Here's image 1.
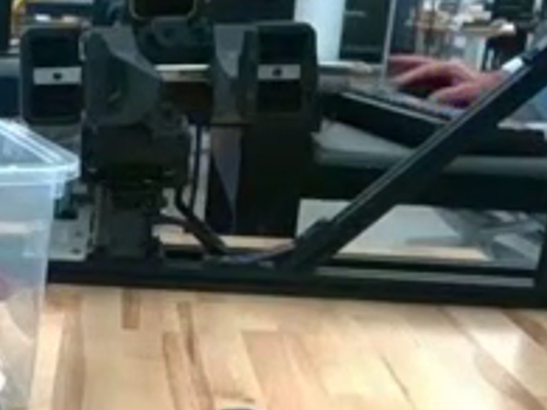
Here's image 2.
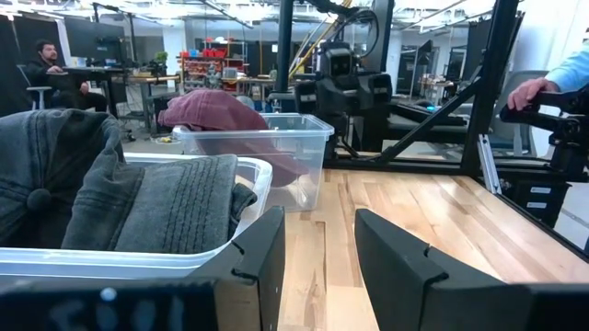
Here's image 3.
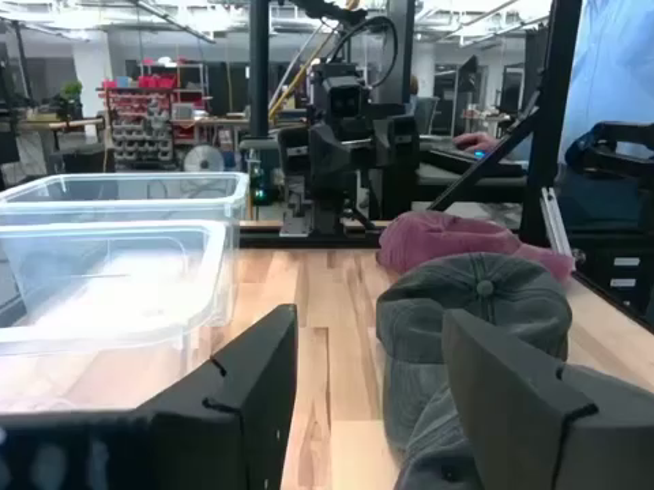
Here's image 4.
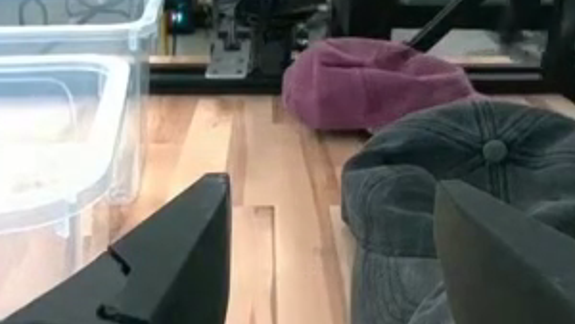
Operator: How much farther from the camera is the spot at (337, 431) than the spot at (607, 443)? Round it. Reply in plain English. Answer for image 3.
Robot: The depth of the spot at (337, 431) exceeds that of the spot at (607, 443) by 0.30 meters.
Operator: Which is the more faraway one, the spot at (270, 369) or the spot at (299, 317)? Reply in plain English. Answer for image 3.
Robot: Looking at the spot at (270, 369) and the spot at (299, 317), the one further back is the spot at (299, 317).
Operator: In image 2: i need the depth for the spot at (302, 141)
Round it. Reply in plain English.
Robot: Along the camera's viewing axis, the spot at (302, 141) is 0.46 meters out.
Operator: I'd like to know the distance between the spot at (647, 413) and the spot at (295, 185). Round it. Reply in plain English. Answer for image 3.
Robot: The real-world distance between the spot at (647, 413) and the spot at (295, 185) is approximately 0.72 meters.
